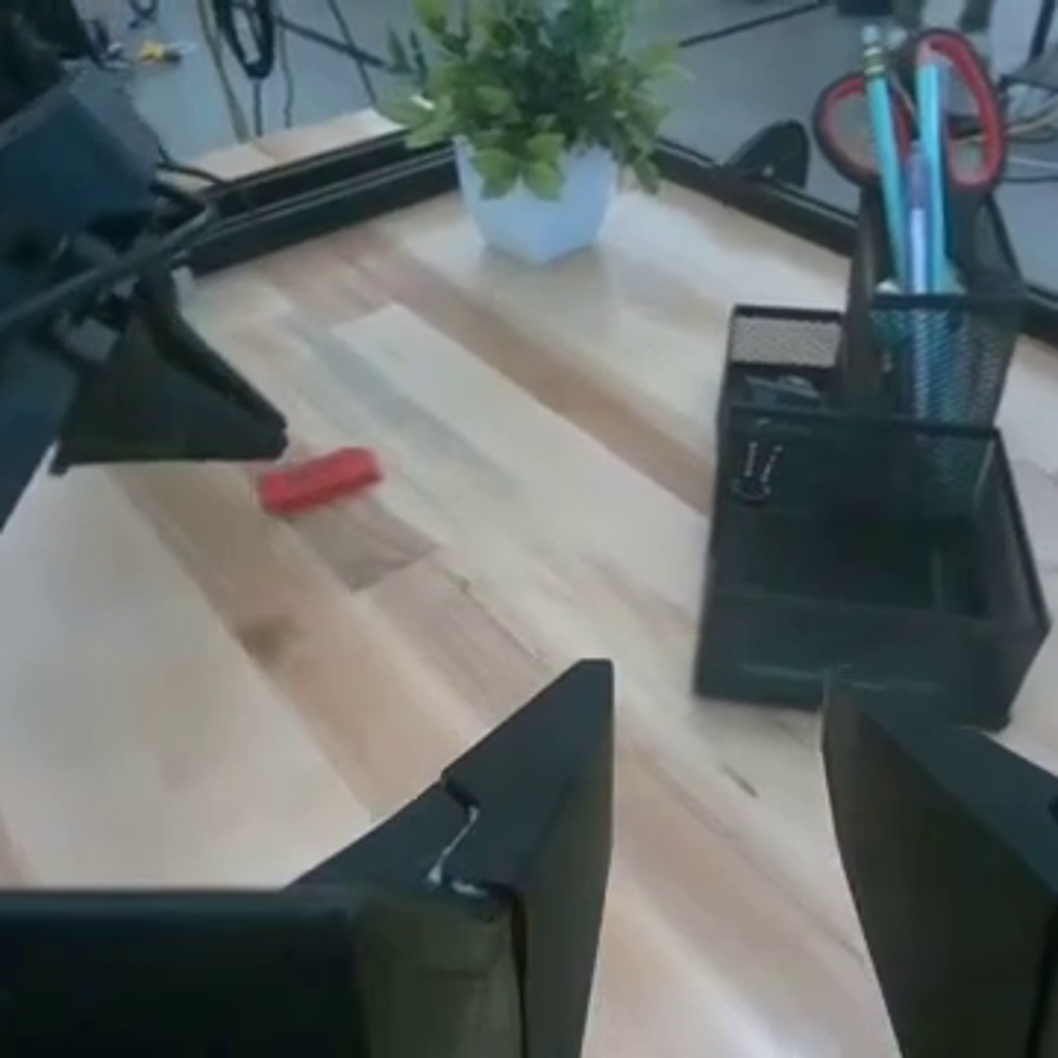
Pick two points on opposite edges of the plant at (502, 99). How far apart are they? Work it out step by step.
True size ≈ 13.9 cm
Opposite edges: (389, 99), (656, 99)
Size in pixels = 656 - 389 = 267 px
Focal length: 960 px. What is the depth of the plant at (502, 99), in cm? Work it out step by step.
Depth = focal length × true size / size in pixels = 960 × 13.9 / 267 = 50.0 cm
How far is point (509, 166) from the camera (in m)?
0.477
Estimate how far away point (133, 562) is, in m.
0.380
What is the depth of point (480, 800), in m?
0.071
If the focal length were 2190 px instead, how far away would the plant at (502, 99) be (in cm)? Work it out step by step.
Depth = focal length × true size / size in pixels = 2190 × 13.9 / 267 = 114.0 cm
